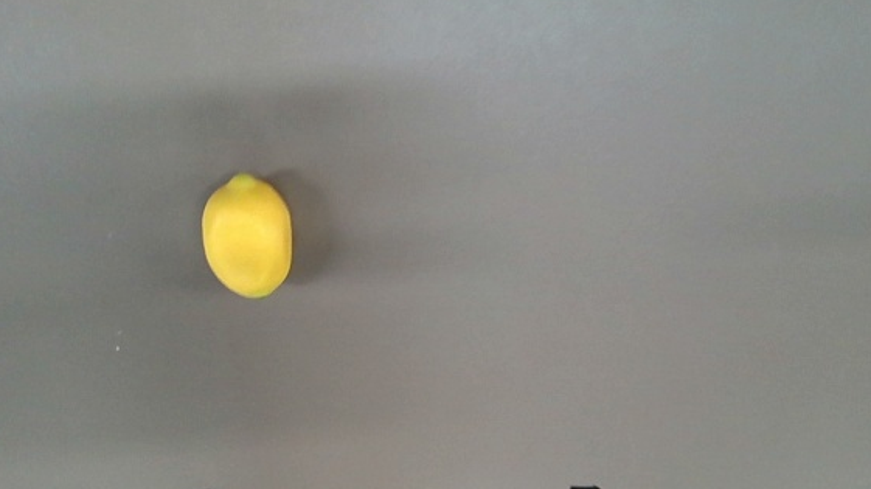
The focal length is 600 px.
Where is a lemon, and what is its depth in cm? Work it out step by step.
Pixel: (247, 216)
Opposite edges: (246, 174), (246, 295)
Size in the image = 295 - 174 = 121 px
Actual size ≈ 8.7 cm
Distance from the camera = focal length × actual size / size in the image = 600 × 8.7 / 121 = 43.1 cm
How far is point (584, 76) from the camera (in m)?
0.439
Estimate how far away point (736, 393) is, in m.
0.542
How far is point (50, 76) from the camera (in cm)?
42.2
